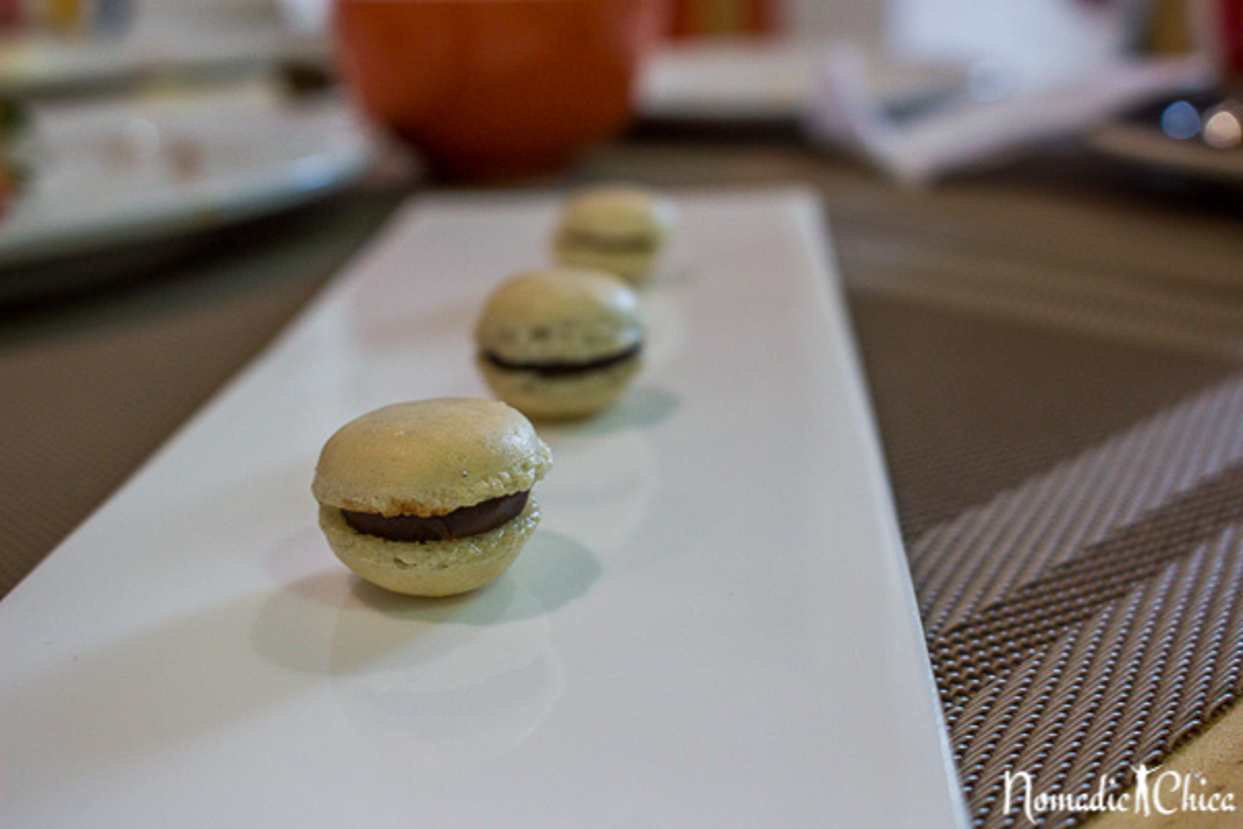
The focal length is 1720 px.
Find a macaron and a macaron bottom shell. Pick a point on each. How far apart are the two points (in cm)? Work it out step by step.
Macaron: pixel (431, 494), depth ≈ 31.9 cm
Macaron bottom shell: pixel (429, 556), depth ≈ 31.6 cm
Difference across the image ≈ 1.1 cm
Depth difference = 31.9 - 31.6 = 0.3 cm
Total distance = √(difference across the image² + depth difference²) = √(1.1² + 0.3²) = 1.1 cm
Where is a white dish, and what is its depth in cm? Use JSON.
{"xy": [767, 81], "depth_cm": 84.9}
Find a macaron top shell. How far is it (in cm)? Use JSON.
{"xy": [429, 459], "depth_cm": 32.0}
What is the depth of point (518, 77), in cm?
65.8
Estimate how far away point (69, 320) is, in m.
0.520
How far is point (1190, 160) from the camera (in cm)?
59.7
